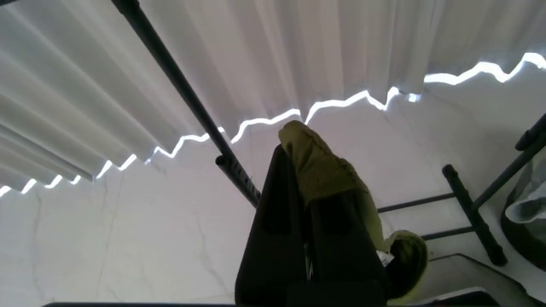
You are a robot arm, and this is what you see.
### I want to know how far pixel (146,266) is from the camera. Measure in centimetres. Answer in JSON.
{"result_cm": 127.5}

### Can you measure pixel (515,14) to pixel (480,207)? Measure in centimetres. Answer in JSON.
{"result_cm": 82.4}

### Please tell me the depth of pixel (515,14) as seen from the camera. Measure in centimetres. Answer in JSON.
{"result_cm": 115.2}

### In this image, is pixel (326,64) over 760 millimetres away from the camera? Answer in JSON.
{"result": true}

